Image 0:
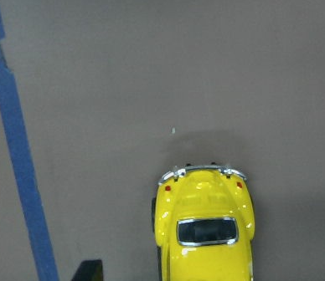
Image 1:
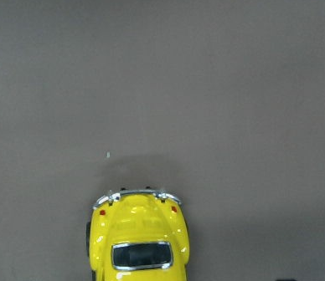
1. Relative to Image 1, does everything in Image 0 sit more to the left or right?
Right.
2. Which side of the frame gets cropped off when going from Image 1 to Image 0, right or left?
Right.
